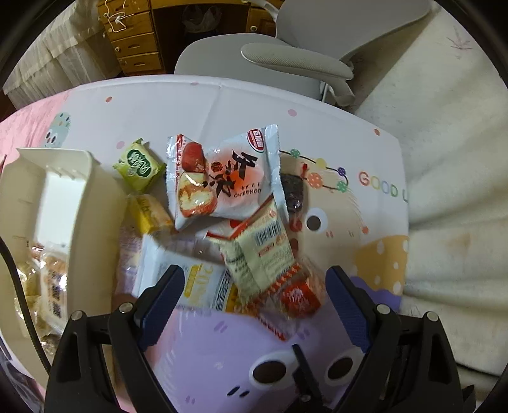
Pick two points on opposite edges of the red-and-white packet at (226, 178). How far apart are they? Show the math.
Physical size: about 10.8 cm
Edge pixels: (166, 185), (280, 173)
Apparent size = sqrt((280 - 166)^2 + (185 - 173)^2) = 115 px
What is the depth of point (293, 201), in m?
0.19
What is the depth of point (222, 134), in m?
0.22
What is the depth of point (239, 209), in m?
0.16
